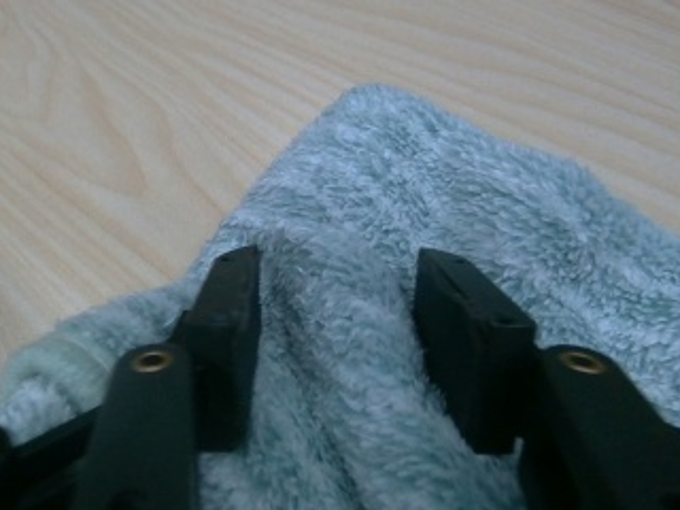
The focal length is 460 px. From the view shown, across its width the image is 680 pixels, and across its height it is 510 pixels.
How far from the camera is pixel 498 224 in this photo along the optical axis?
115mm

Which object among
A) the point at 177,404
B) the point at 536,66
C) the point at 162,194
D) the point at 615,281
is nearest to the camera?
the point at 177,404

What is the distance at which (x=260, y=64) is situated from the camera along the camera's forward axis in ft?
0.57

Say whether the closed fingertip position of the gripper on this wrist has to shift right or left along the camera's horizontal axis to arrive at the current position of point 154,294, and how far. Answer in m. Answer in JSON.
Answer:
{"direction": "left", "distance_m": 0.040}

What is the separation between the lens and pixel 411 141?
0.14 metres

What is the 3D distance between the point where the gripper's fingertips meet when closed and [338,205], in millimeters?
21

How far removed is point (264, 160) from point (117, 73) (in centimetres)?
7.6

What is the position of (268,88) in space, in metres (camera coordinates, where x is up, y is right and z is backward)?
(0.061, -0.026, -0.167)

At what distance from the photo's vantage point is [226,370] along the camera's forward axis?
0.07 meters

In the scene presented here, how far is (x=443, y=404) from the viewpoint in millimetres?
89

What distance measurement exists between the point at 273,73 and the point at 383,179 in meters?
0.07

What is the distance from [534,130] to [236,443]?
0.443 ft

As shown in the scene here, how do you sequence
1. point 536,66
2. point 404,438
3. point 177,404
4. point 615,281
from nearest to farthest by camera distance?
1. point 177,404
2. point 404,438
3. point 615,281
4. point 536,66

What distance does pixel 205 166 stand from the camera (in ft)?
0.49

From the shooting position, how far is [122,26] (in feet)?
0.61

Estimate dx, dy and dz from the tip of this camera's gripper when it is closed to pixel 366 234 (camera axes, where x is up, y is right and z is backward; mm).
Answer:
(11, 8, -3)

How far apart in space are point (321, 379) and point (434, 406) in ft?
0.07

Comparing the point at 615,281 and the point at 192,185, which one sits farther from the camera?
the point at 192,185

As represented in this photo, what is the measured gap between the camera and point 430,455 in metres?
0.08

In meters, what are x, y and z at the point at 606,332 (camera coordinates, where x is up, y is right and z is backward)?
(-0.016, 0.055, -0.100)

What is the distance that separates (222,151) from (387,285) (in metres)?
0.08

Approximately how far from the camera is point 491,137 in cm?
13.9

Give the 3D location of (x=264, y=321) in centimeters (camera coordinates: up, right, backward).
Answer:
(-1.5, -1.7, -10.0)

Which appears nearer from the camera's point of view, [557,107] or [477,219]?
[477,219]

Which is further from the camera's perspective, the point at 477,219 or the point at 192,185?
the point at 192,185

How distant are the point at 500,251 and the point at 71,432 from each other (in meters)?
0.09

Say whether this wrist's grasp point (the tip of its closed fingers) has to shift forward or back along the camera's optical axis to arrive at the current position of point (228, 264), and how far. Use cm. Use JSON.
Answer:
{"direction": "back", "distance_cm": 2.3}
